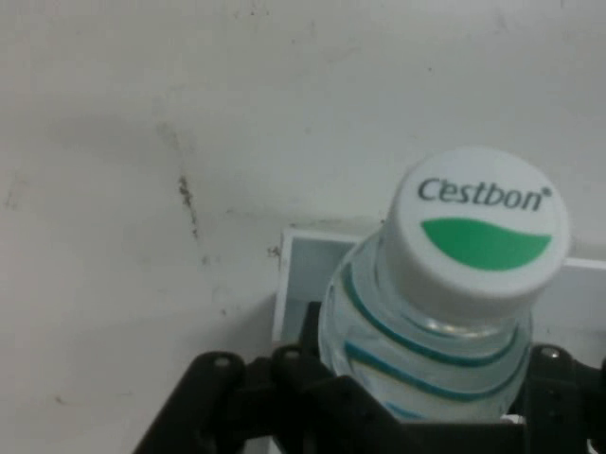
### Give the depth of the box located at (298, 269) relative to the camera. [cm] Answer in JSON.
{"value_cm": 25.4}

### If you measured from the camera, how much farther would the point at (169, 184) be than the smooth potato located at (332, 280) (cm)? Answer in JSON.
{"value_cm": null}

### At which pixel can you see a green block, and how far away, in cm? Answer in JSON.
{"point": null, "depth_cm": null}

